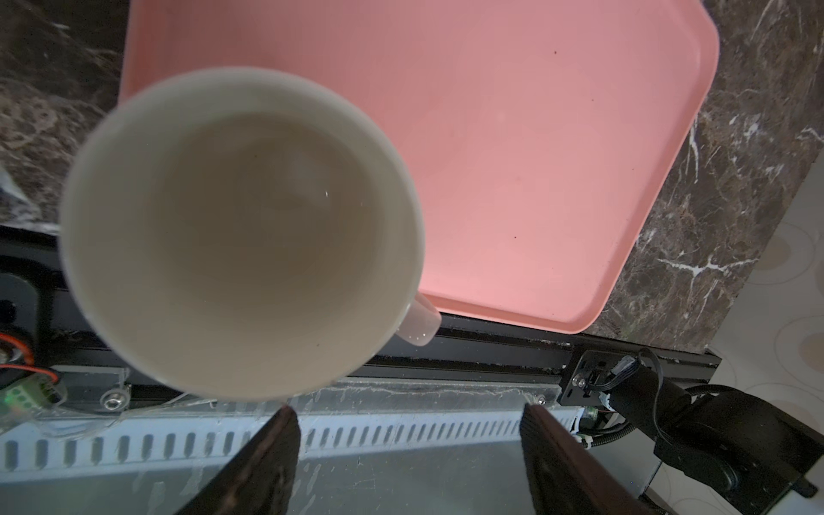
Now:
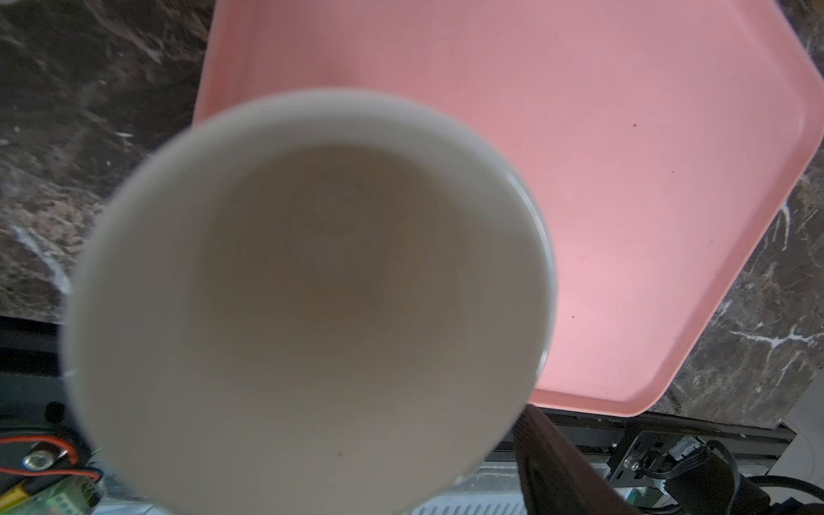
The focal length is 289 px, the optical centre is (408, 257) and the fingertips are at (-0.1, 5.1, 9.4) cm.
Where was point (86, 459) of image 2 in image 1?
[43, 360]
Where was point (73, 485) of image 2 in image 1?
[31, 381]
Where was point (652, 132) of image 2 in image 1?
[572, 62]
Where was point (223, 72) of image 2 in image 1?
out of view
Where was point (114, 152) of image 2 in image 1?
[51, 44]
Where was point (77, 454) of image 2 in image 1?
[32, 355]
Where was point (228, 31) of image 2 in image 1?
out of view
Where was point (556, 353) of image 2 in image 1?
[502, 275]
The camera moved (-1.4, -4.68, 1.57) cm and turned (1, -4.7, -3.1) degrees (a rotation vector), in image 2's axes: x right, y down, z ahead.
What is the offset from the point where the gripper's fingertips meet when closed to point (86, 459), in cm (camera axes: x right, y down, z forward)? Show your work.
Same point in image 1: (43, 360)
Lens distortion: small
Without the rotation = (43, 360) rotated by (-1, 4.7, 3.1) degrees = (93, 338)
Disparity in y = 338 - 459 = -121 px
Pixels from centre = 338 - 257 = 81 px
Depth = (focal length * move down - pixels from centre * move ahead) / disparity = (289 * (-4.68) - 81 * 1.57) / (-121) = (-1352.52 - 127.17) / (-121) = -1479.69 / (-121) = 12.2 cm
Right of the camera: about -13.7 cm
Down from the camera: about 8.0 cm
From the fingertips = (right, down, depth) - fingertips = (-13.7, 8.0, 12.2) - (-0.1, 5.1, 9.4) = (-13.6, 2.9, 2.8) cm
If I closed now, would that point be between the fingertips? no
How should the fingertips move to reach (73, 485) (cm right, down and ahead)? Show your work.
Same point in image 1: (31, 381)
Lens distortion: small
Without the rotation = (31, 381) rotated by (-1, 4.7, 3.1) degrees = (81, 357)
Disparity in y = 357 - 485 = -128 px
Pixels from centre = 357 - 257 = 100 px
Depth = (focal length * move down - pixels from centre * move ahead) / disparity = (289 * (-4.68) - 100 * 1.57) / (-128) = (-1352.52 - 157) / (-128) = -1509.52 / (-128) = 11.8 cm
Right of the camera: about -13.8 cm
Down from the camera: about 8.7 cm
From the fingertips = (right, down, depth) - fingertips = (-13.8, 8.7, 11.8) - (-0.1, 5.1, 9.4) = (-13.7, 3.6, 2.4) cm
If I closed now, would that point be between the fingertips? no
